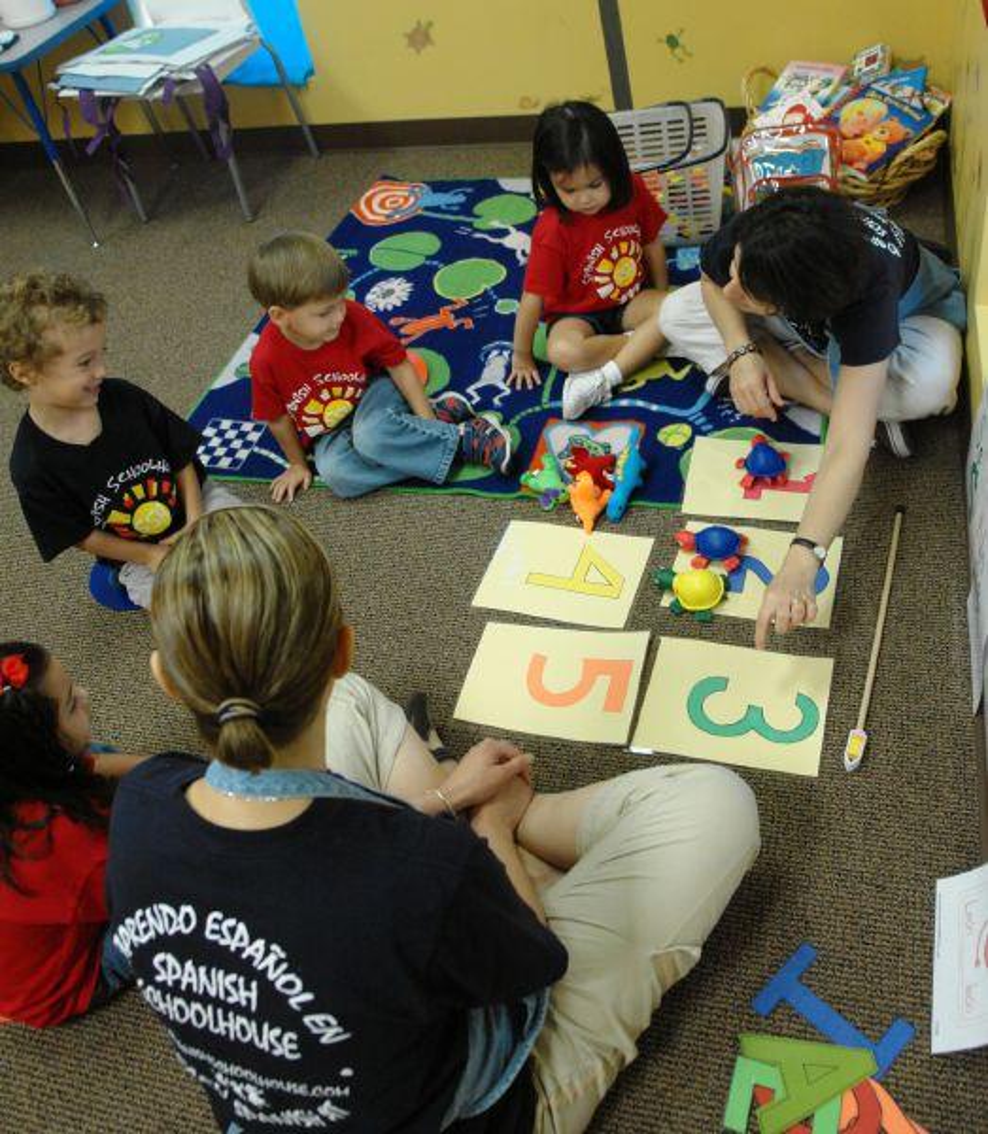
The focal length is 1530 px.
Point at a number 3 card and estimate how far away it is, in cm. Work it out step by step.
Position in the image: (735, 705)
Endpoints: (645, 696), (826, 717)
Apparent span = √((826 − 645)² + (717 − 696)²) = 182 px
True span ≈ 30.5 cm
Distance from the camera = focal length × true span ÷ apparent span = 1530 × 30.5 ÷ 182 = 256.4 cm
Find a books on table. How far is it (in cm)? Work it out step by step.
Position in the image: (150, 57)
Endpoints: (57, 80), (252, 33)
Apparent span = √((252 − 57)² + (80 − 33)²) = 201 px
True span ≈ 49.8 cm
Distance from the camera = focal length × true span ÷ apparent span = 1530 × 49.8 ÷ 201 = 379.1 cm
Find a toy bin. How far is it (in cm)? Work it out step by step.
Position in the image: (847, 180)
Endpoints: (741, 87), (917, 180)
Apparent span = √((917 − 741)² + (180 − 87)²) = 199 px
True span ≈ 44.0 cm
Distance from the camera = focal length × true span ÷ apparent span = 1530 × 44.0 ÷ 199 = 338.3 cm
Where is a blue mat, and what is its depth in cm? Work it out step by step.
Position in the image: (469, 344)
Endpoints: (259, 327), (815, 424)
Apparent span = √((815 − 259)² + (424 − 327)²) = 564 px
True span ≈ 127.1 cm
Distance from the camera = focal length × true span ÷ apparent span = 1530 × 127.1 ÷ 564 = 344.8 cm
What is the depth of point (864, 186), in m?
3.390
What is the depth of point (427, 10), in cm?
386.3
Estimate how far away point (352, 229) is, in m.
3.878
